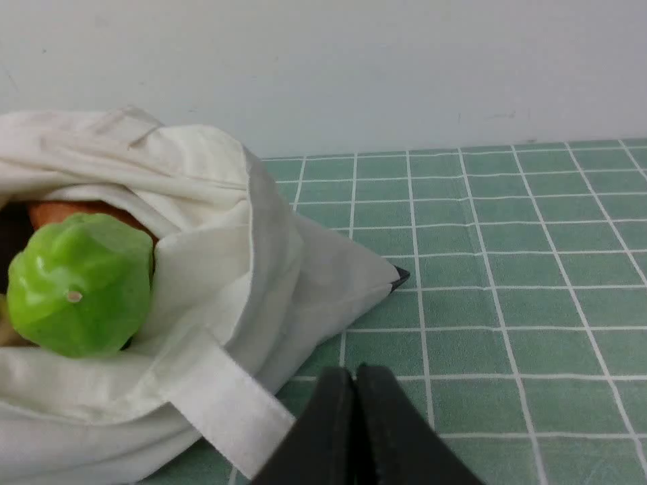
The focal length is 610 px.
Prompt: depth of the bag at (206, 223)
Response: The depth is 0.27 m.

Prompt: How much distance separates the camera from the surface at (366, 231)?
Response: Depth: 0.47 m.

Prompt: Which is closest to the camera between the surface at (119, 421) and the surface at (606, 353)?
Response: The closer one is the surface at (119, 421).

